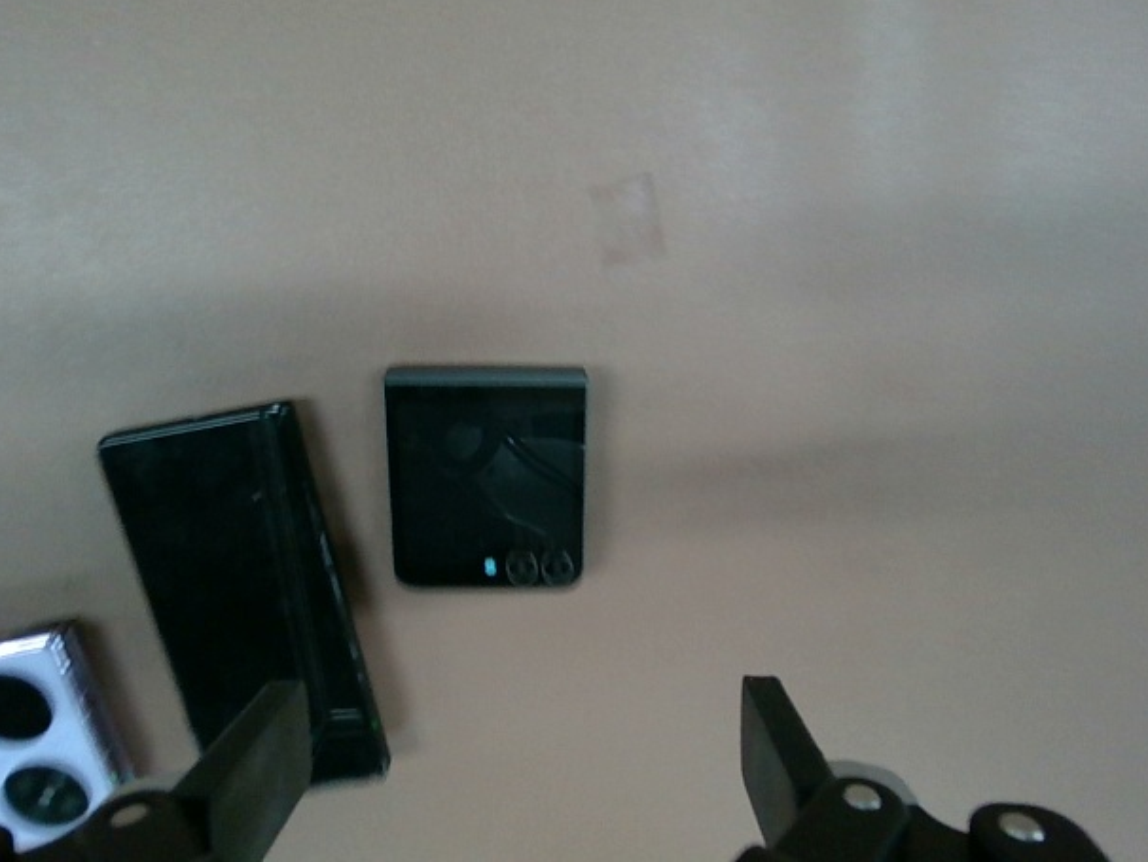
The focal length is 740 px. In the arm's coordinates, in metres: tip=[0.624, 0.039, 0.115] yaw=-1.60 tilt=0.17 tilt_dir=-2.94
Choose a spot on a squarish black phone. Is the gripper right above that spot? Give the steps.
Squarish black phone: at (487, 478)
Spot straight below the gripper: (533, 508)
Error right in the image ≈ -0.016 m
Error up in the image ≈ 0.013 m
Image right, in the arm's axes = (cos(yaw), sin(yaw)) = (cos(-1.60), sin(-1.60)) = (-0.029, -1.000)
Image up, in the arm's axes = (-sin(yaw), cos(yaw)) = (1.000, -0.029)
Move = error right × image right + error up × image up = -0.016 × (-0.029, -1.000) + 0.013 × (1.000, -0.029) = (0.013, 0.016) m
Goal = tip + move = (0.624, 0.039) + (0.013, 0.016) = (0.637, 0.055) m
Length of the move = √(0.013² + 0.016²) = 0.021 m
Lined up (within 0.02 m)? 0.021 ≥ 0.02, so no
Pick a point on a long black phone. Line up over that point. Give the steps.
Long black phone: at (237, 588)
Spot straight below the gripper: (533, 508)
Error right in the image ≈ -0.112 m
Error up in the image ≈ -0.027 m
Image right, in the arm's axes = (cos(yaw), sin(yaw)) = (cos(-1.60), sin(-1.60)) = (-0.029, -1.000)
Image up, in the arm's axes = (-sin(yaw), cos(yaw)) = (1.000, -0.029)
Move = error right × image right + error up × image up = -0.112 × (-0.029, -1.000) + (-0.027) × (1.000, -0.029) = (-0.024, 0.113) m
Goal = tip + move = (0.624, 0.039) + (-0.024, 0.113) = (0.600, 0.152) m
Length of the move = √((-0.024)² + 0.113²) = 0.116 m
Already lined up (within 0.02 m)? 0.116 ≥ 0.02, so no
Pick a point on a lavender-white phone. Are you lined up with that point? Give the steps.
Lavender-white phone: at (29, 730)
Spot straight below the gripper: (533, 508)
Error right in the image ≈ -0.198 m
Error up in the image ≈ -0.082 m
Image right, in the arm's axes = (cos(yaw), sin(yaw)) = (cos(-1.60), sin(-1.60)) = (-0.029, -1.000)
Image up, in the arm's axes = (-sin(yaw), cos(yaw)) = (1.000, -0.029)
Move = error right × image right + error up × image up = -0.198 × (-0.029, -1.000) + (-0.082) × (1.000, -0.029) = (-0.076, 0.200) m
Goal = tip + move = (0.624, 0.039) + (-0.076, 0.200) = (0.548, 0.239) m
Length of the move = √((-0.076)² + 0.200²) = 0.214 m
Lined up (within 0.02 m)? 0.214 ≥ 0.02, so no
